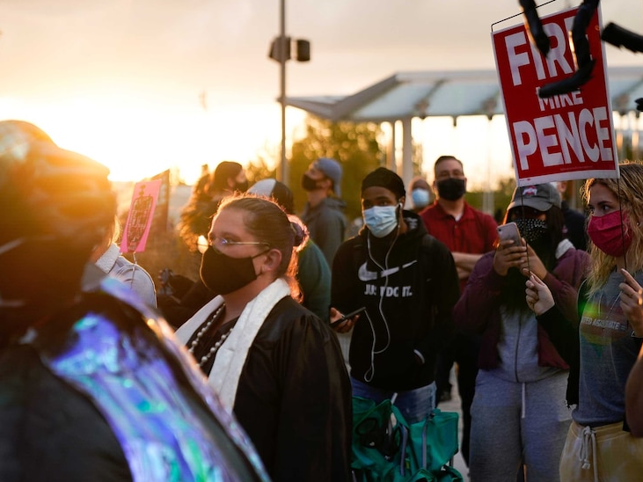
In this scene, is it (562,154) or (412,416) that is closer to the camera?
(562,154)

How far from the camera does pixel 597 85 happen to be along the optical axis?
389 centimetres

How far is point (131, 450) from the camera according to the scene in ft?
4.69

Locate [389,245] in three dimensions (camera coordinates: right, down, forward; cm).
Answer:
(42, 3, 594)

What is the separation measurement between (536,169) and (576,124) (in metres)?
0.31

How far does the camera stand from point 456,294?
5876 mm

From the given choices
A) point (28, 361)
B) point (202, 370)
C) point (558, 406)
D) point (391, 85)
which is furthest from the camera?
point (391, 85)

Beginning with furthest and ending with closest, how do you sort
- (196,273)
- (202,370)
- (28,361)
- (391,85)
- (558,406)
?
(391,85), (196,273), (558,406), (202,370), (28,361)

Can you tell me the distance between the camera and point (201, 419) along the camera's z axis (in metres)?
1.51

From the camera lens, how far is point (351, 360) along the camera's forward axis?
5.84 m

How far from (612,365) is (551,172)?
0.86 meters

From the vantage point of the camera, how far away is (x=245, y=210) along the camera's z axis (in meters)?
3.95

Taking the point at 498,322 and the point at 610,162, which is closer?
the point at 610,162

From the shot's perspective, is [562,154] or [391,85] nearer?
[562,154]

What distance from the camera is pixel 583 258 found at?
5.38 meters

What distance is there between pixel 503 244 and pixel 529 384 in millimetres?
797

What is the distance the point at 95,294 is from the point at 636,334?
224 centimetres

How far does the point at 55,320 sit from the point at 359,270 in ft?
14.8

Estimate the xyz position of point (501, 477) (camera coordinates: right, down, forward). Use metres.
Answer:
(0.97, 1.27, 5.20)

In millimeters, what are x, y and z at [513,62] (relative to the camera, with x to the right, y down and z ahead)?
(849, -788, 4281)

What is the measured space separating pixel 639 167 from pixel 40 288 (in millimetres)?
3142

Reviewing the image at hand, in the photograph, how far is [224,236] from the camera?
3.93 meters

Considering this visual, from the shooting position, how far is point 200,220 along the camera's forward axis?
244 inches
